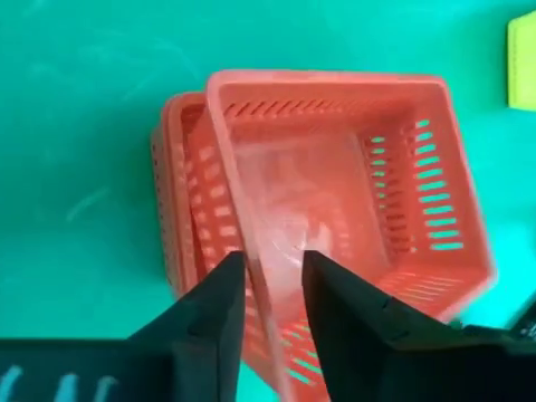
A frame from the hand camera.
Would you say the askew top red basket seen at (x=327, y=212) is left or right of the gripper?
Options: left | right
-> right
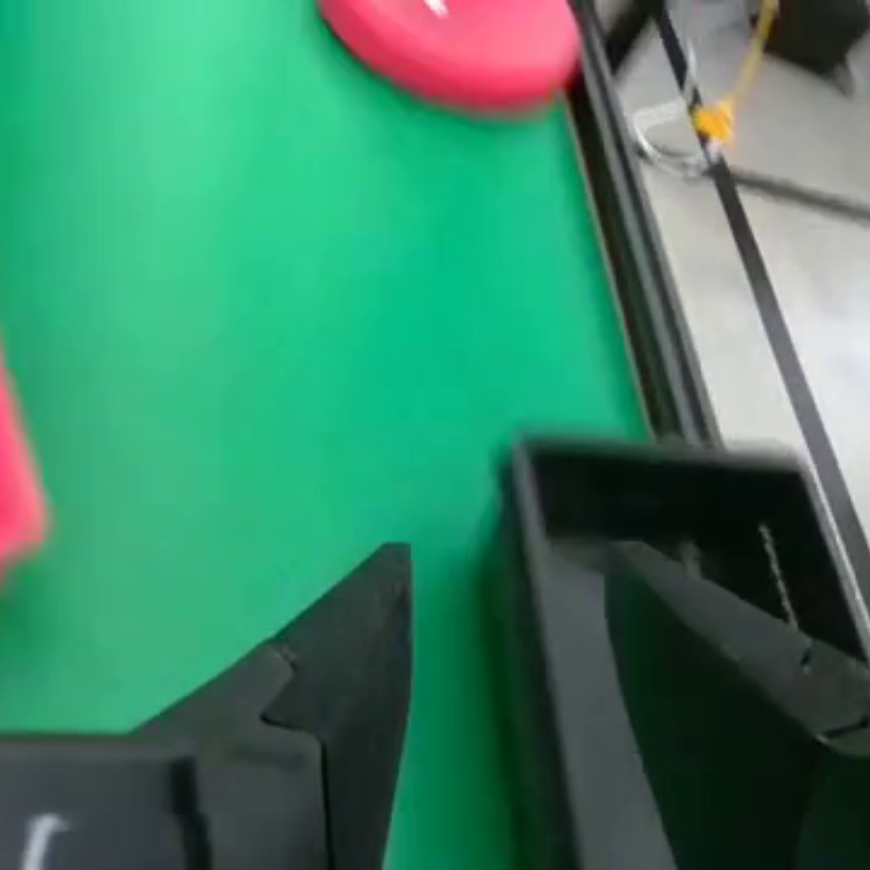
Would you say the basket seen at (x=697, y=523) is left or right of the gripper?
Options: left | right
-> right
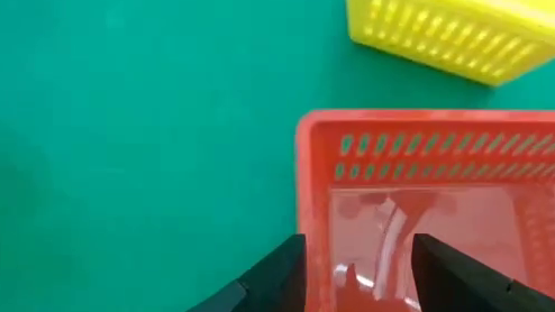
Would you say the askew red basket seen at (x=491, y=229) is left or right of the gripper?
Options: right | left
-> right
